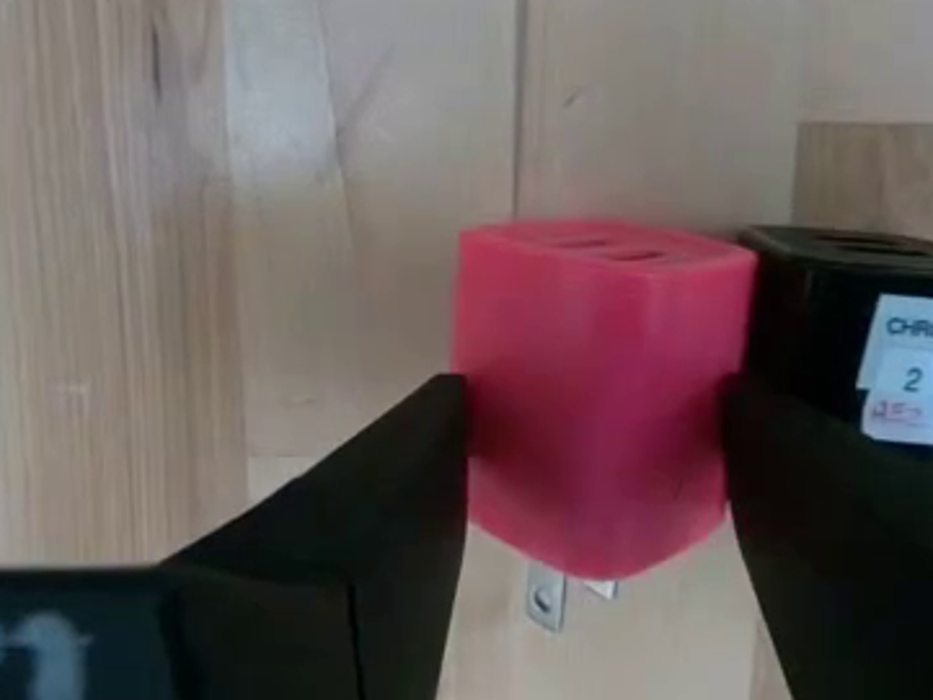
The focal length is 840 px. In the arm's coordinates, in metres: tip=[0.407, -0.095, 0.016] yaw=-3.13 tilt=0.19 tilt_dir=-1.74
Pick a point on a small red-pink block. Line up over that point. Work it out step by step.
Small red-pink block: pixel (598, 391)
Where the gripper would land: (605, 414)
Offset right in the picture ≈ -0.003 m
Offset up in the picture ≈ 0.008 m
Picture right, in the arm's axes = (cos(yaw), sin(yaw)) = (cos(-3.13), sin(-3.13)) = (-1.000, -0.012)
Picture up, in the arm's axes = (-sin(yaw), cos(yaw)) = (0.012, -1.000)
Move = offset right · picture right + offset up · picture up = -0.003 · (-1.000, -0.012) + 0.008 · (0.012, -1.000) = (0.003, -0.008) m
Target = tip + move = (0.407, -0.095) + (0.003, -0.008) = (0.410, -0.103) m
Distance to move = √(0.003² + (-0.008)²) = 0.009 m
Lined up before moving (within 0.02 m)? 0.009 < 0.02, so yes
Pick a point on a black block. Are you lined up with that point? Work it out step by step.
Black block: pixel (911, 355)
Where the gripper would land: (605, 414)
Offset right in the picture ≈ 0.032 m
Offset up in the picture ≈ 0.012 m
Picture right, in the arm's axes = (cos(yaw), sin(yaw)) = (cos(-3.13), sin(-3.13)) = (-1.000, -0.012)
Picture up, in the arm's axes = (-sin(yaw), cos(yaw)) = (0.012, -1.000)
Move = offset right · picture right + offset up · picture up = 0.032 · (-1.000, -0.012) + 0.012 · (0.012, -1.000) = (-0.032, -0.012) m
Target = tip + move = (0.407, -0.095) + (-0.032, -0.012) = (0.375, -0.107) m
Distance to move = √((-0.032)² + (-0.012)²) = 0.034 m
Lined up (within 0.02 m)? 0.034 ≥ 0.02, so no
